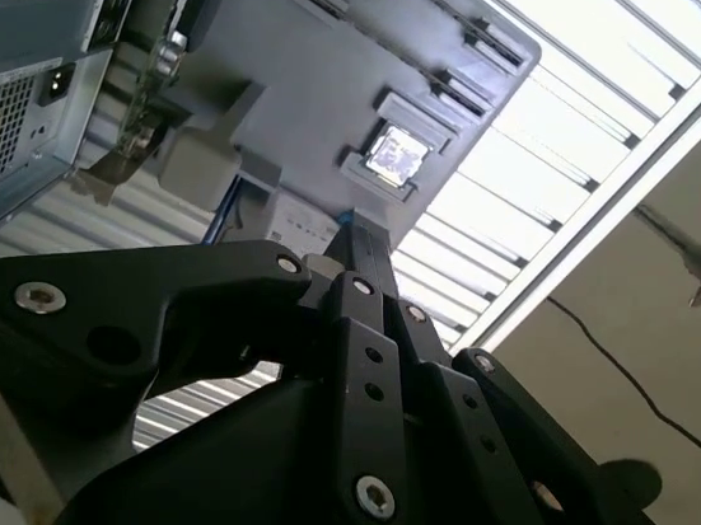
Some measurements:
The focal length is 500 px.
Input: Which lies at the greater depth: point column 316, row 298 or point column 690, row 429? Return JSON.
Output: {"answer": "point column 690, row 429"}
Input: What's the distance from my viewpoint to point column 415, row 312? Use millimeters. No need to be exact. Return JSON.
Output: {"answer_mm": 126}
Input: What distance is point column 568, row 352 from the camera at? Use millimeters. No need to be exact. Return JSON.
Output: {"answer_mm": 1479}
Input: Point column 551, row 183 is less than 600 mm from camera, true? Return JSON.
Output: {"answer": true}
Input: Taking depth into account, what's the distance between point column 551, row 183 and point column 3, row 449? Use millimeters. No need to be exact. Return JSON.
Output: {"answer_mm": 376}
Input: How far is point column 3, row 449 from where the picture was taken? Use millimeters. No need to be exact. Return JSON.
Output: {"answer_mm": 66}
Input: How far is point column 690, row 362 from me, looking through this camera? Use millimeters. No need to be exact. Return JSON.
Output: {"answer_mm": 1493}
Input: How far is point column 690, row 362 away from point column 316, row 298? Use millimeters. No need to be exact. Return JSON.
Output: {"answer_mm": 1735}
